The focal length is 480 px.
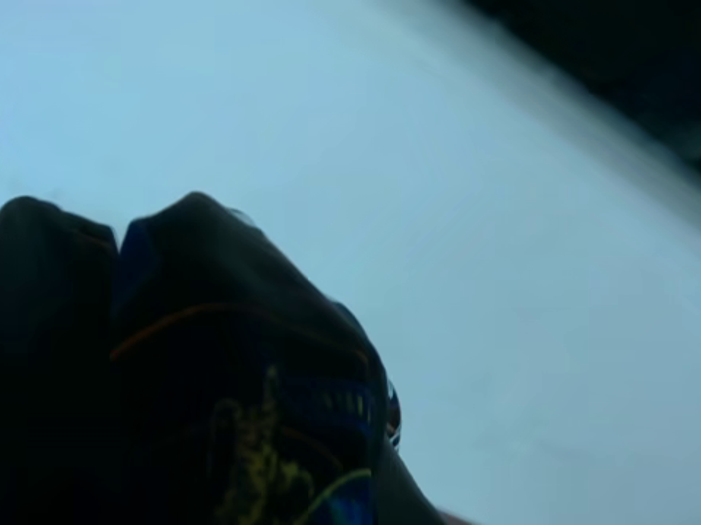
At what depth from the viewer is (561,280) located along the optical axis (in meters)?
0.35

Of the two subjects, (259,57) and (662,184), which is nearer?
(259,57)

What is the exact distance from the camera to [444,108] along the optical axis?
0.957 feet

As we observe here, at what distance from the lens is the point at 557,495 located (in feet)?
1.59

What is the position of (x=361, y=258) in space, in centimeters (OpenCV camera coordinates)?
(0.7, -0.3, 34.6)

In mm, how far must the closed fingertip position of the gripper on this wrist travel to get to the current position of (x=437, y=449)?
397

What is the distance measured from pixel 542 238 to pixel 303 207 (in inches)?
6.52

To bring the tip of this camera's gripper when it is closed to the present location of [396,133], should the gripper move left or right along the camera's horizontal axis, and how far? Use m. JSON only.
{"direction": "right", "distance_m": 0.037}

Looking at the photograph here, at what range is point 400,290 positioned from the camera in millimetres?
359

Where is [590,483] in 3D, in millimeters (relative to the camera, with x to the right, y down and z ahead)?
(230, 213, 472)

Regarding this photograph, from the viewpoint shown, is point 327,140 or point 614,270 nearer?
point 327,140

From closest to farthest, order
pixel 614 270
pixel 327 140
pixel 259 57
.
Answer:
pixel 259 57 → pixel 327 140 → pixel 614 270

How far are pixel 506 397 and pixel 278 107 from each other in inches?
11.90

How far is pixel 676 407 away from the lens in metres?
0.42

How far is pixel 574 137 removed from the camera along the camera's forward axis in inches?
12.02

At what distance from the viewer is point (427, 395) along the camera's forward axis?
16.41 inches

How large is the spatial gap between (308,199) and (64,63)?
0.17 meters

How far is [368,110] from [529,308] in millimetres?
192

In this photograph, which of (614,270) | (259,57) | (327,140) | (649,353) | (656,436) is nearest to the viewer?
(259,57)

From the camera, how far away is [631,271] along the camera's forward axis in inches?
13.73

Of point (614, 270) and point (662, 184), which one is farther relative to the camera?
point (614, 270)

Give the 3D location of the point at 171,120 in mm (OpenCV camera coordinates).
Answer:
(-115, -91, 294)

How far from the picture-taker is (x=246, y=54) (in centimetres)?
27.5

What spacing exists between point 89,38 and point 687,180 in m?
0.38

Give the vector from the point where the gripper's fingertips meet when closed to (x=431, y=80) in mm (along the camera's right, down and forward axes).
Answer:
(56, -141, 189)

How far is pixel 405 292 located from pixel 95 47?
261 mm

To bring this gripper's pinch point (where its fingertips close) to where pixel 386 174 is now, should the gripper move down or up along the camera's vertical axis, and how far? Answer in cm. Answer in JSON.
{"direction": "up", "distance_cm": 9.2}
